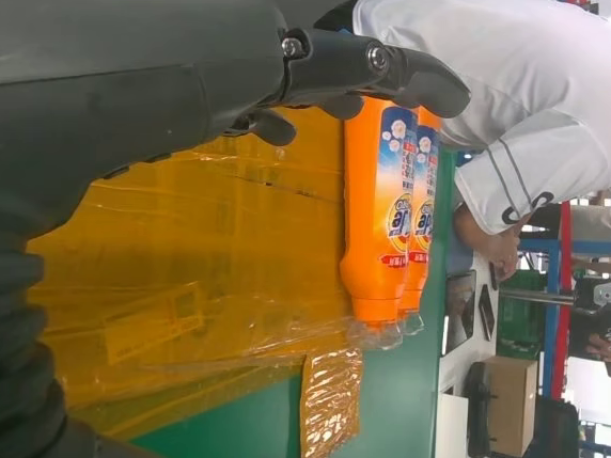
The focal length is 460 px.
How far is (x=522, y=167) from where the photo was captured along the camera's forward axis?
680 mm

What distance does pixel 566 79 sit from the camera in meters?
0.657

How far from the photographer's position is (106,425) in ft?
0.953

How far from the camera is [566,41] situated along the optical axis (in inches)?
25.87

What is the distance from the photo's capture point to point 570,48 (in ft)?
2.147
